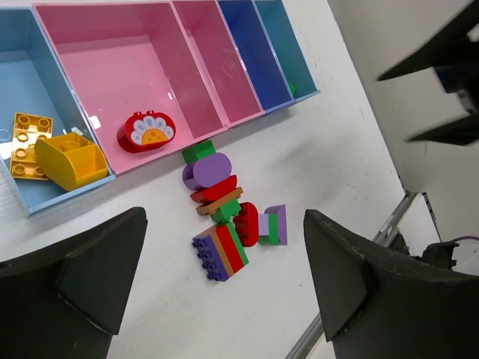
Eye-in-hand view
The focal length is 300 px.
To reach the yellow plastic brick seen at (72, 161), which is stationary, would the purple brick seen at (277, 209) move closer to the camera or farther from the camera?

closer

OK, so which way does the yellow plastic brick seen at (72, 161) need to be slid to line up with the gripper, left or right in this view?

right

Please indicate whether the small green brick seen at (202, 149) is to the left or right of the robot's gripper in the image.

left

